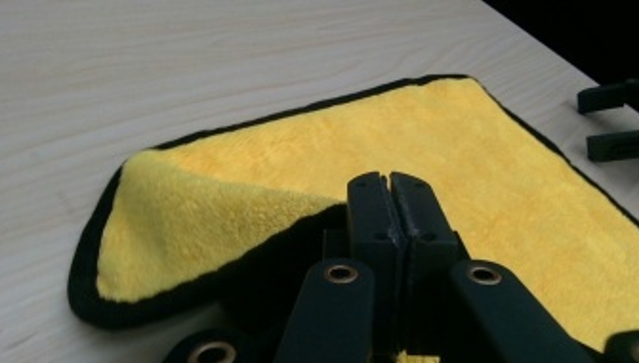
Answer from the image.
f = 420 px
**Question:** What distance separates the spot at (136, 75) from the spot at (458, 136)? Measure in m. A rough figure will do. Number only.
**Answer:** 0.22

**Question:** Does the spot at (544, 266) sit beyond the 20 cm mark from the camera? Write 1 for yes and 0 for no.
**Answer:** 1

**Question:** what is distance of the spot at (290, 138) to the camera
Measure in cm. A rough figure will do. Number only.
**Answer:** 24

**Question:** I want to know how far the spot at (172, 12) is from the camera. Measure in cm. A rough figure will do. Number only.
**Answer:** 30

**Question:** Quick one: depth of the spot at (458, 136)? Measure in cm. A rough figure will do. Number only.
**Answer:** 30

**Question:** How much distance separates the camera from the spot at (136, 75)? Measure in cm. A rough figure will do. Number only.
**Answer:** 25

